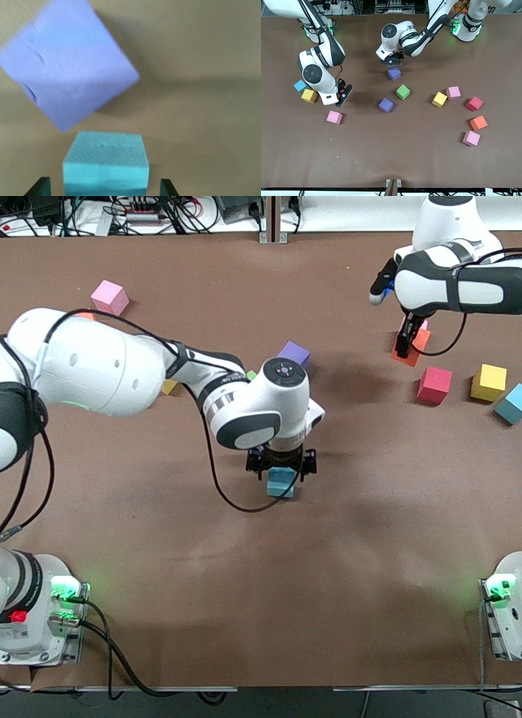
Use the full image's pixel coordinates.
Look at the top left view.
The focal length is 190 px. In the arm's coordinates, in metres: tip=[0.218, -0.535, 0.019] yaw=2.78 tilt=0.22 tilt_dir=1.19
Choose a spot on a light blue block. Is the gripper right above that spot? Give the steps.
Light blue block: pixel (105, 178)
Where the gripper would land: (105, 188)
Error right in the picture ≈ 0.003 m
Error up in the picture ≈ 0.033 m
Picture right, in the arm's axes = (cos(yaw), sin(yaw)) = (cos(2.78), sin(2.78)) = (-0.935, 0.354)
Picture up, in the arm's axes = (-sin(yaw), cos(yaw)) = (-0.354, -0.935)
Move = error right × picture right + error up × picture up = 0.003 × (-0.935, 0.354) + 0.033 × (-0.354, -0.935) = (-0.014, -0.030) m
New position = tip + move = (0.218, -0.535) + (-0.014, -0.030) = (0.204, -0.565) m
Distance to move = √((-0.014)² + (-0.030)²) = 0.033 m
Lined up (within 0.02 m)? 0.033 ≥ 0.02, so no
